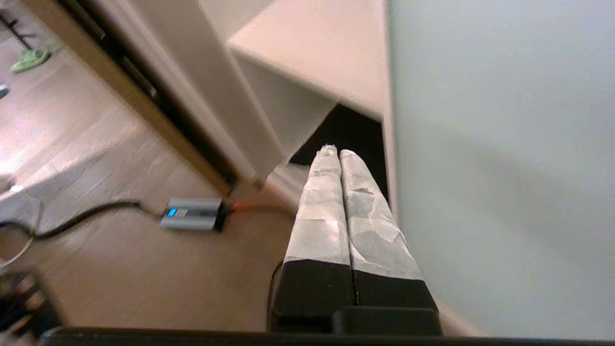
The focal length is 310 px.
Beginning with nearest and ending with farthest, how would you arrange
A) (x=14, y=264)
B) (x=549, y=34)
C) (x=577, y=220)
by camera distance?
(x=549, y=34)
(x=577, y=220)
(x=14, y=264)

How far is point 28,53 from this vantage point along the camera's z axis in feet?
7.51

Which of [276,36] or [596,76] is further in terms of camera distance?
[276,36]

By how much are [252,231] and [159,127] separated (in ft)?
1.46

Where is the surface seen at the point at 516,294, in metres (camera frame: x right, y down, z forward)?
(0.276, 0.161, 0.408)

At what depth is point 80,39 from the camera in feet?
2.05

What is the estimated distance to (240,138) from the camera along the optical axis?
2.950 feet

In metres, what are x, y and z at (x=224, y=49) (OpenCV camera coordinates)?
(-0.200, -0.291, 0.715)

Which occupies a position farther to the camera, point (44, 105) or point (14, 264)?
point (44, 105)

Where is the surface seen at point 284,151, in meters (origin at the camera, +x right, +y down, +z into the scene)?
(-0.084, -0.076, 1.037)

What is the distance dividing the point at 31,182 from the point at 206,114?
4.212ft

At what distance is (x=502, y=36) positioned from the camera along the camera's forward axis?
17.1cm

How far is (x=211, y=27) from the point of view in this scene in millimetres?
674

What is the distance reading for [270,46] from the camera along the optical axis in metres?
0.64

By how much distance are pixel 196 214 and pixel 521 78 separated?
3.483 ft

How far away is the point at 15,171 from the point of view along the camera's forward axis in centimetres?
156.1

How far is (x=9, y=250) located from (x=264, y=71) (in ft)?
4.47

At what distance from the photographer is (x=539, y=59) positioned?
165 millimetres

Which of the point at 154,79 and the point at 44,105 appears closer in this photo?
the point at 154,79

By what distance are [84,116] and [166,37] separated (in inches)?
55.71

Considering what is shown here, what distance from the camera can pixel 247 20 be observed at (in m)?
0.71

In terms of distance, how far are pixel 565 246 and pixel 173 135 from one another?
2.883 ft

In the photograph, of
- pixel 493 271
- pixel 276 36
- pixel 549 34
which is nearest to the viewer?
pixel 549 34
